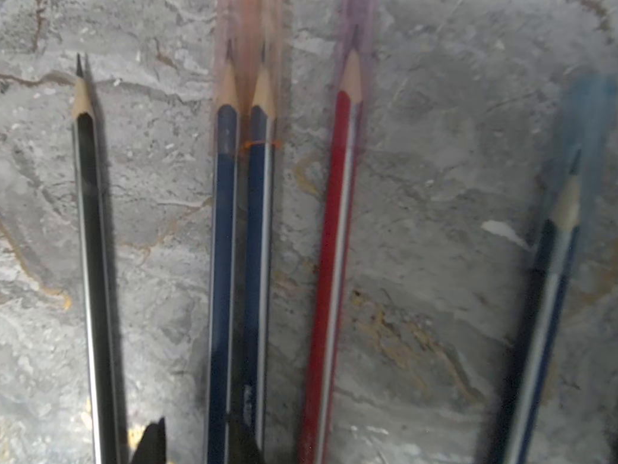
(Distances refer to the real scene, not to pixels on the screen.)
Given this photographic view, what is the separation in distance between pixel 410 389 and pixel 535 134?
0.235 feet

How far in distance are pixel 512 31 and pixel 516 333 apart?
76 millimetres

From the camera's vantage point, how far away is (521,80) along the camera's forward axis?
126 mm

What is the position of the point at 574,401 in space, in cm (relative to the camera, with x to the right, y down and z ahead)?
(6.4, 4.0, 12.5)

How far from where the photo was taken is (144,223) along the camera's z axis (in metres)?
0.11

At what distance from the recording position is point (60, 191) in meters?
0.11

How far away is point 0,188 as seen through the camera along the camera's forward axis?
4.15 inches

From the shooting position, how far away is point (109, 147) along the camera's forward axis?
110 millimetres

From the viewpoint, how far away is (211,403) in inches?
4.34

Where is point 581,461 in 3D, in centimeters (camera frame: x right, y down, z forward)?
(6.5, 5.4, 12.5)

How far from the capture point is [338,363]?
117 millimetres

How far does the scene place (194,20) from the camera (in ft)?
0.38

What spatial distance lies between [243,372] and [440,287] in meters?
0.06

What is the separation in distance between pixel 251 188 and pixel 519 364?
3.19 inches

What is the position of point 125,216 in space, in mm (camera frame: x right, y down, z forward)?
(-55, -4, 110)

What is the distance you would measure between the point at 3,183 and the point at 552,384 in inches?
6.45

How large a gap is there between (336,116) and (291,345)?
0.06 metres

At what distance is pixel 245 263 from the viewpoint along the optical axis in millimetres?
114
